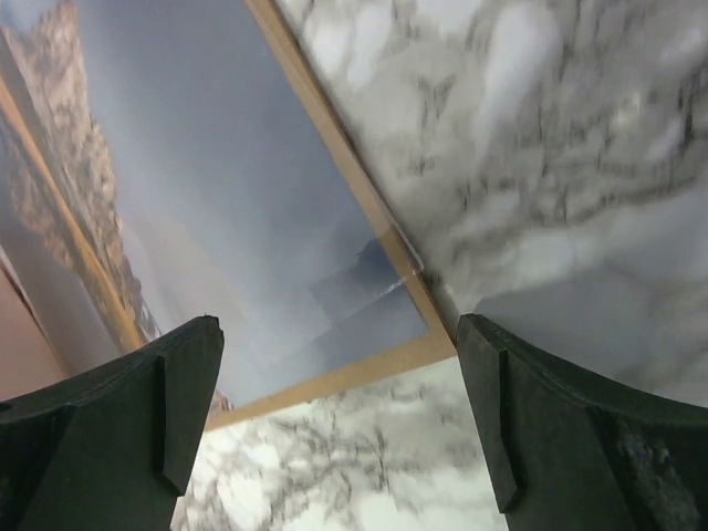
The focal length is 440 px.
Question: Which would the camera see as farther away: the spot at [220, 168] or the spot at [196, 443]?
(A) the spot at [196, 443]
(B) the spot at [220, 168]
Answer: B

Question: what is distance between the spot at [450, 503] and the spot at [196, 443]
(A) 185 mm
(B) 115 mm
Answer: B

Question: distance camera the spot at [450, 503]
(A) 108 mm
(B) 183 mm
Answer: B

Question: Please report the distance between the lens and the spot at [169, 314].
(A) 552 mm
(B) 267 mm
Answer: B

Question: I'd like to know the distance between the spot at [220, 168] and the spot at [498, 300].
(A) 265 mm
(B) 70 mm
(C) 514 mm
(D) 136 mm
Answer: D

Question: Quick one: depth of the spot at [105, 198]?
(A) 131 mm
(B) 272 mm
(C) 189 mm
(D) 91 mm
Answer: B

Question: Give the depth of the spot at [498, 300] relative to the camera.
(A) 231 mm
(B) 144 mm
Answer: B

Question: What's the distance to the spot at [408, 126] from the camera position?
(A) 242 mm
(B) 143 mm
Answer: B

